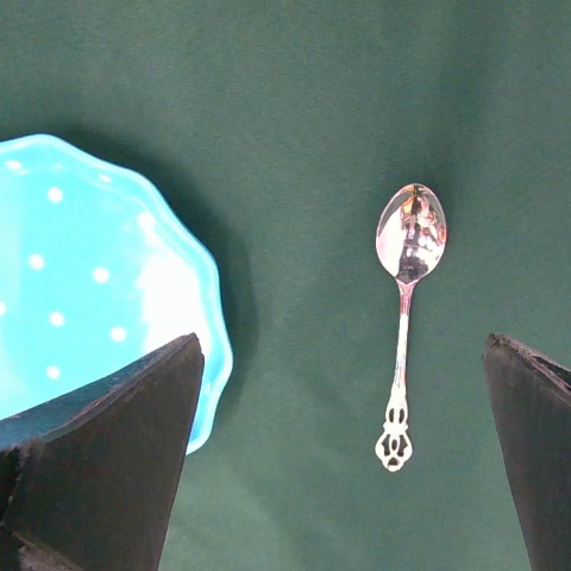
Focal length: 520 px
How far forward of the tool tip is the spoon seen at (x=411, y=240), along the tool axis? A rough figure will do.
Approx. 0.09 m.
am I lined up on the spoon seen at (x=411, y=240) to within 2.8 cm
No.
